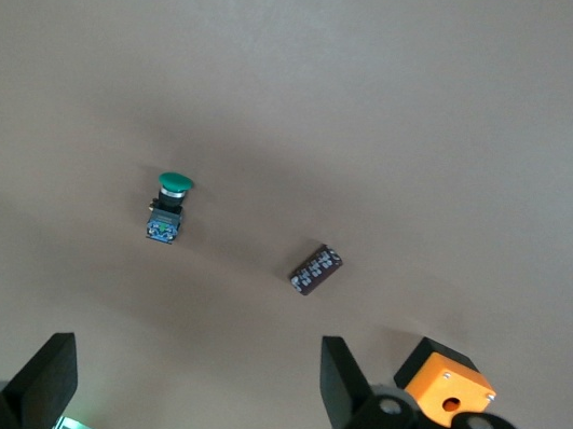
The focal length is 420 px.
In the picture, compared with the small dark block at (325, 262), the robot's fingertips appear lower.
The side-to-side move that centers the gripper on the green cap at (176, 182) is 5 cm to the left.
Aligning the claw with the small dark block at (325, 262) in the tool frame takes 13 cm to the right and 6 cm down.
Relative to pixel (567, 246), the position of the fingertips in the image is lower.
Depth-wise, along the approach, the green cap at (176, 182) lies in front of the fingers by 32 cm.
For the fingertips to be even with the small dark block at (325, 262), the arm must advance 32 cm.
